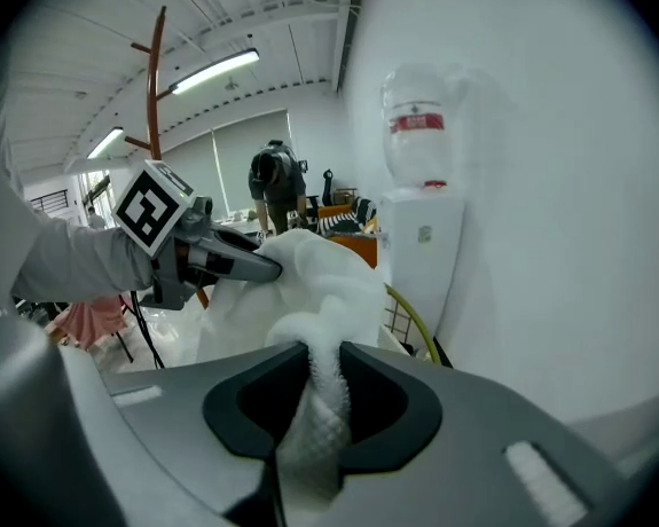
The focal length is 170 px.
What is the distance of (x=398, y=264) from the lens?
635mm

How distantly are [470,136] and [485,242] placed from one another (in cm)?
37.0

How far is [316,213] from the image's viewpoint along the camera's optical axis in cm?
294.5

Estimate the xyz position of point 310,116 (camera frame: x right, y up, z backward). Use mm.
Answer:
(-371, 2772, -2627)

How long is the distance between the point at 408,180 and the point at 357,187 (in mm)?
2360

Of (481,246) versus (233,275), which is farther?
(481,246)

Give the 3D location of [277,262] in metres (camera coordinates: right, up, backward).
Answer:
(-0.056, 0.001, -0.183)

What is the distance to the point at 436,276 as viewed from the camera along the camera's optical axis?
0.654m

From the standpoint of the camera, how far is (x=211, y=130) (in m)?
2.597

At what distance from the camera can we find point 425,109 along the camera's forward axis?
41.1 centimetres

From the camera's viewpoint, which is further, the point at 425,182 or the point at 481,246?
the point at 425,182

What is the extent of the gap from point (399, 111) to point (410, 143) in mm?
124

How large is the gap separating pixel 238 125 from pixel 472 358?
4.501 m

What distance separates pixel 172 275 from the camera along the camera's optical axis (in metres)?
0.147

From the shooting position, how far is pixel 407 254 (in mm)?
616

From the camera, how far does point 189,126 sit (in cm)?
246.9

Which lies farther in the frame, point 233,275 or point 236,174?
point 236,174

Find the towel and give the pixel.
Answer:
[316,408]
